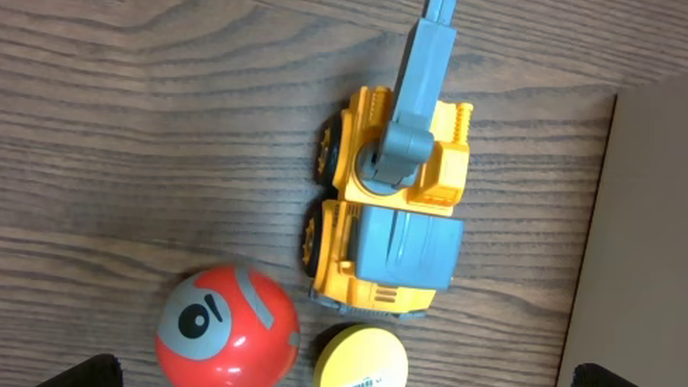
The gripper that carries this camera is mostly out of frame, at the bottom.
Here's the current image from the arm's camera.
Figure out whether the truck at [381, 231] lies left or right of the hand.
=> right
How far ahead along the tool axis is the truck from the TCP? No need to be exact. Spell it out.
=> seventy-six millimetres
